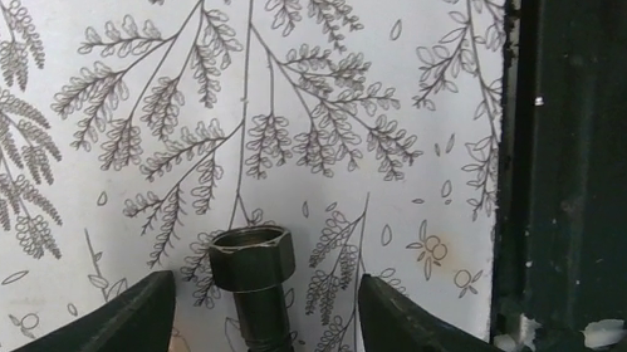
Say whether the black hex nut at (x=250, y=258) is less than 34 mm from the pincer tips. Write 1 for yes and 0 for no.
1

